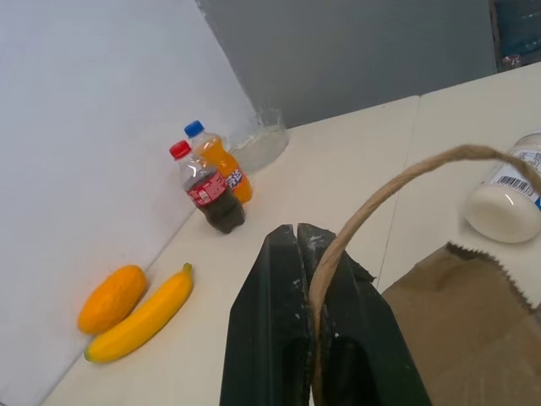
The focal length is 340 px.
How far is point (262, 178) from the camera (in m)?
0.63
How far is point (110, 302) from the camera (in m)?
0.46
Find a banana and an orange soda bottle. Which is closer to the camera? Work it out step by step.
Banana: at (121, 340), depth ≈ 41.4 cm
Orange soda bottle: at (207, 145), depth ≈ 52.4 cm
Comparison: 41.4 < 52.4
Answer: banana
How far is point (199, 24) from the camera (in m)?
0.72
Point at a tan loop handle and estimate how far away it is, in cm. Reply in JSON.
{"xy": [335, 249], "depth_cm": 7.0}
